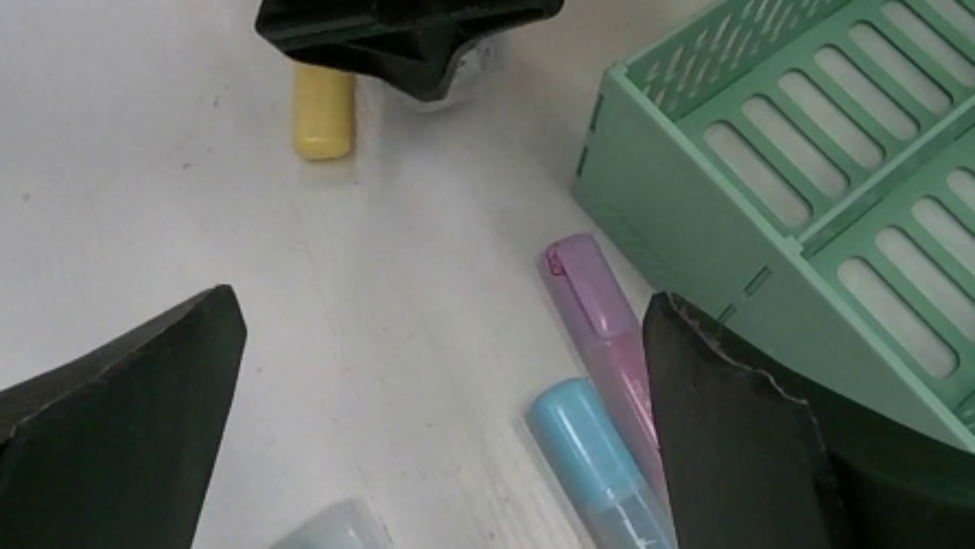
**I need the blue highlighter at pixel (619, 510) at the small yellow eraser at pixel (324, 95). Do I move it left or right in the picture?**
left

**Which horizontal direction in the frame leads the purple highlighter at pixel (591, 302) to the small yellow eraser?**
left

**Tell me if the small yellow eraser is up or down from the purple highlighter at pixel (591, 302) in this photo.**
up

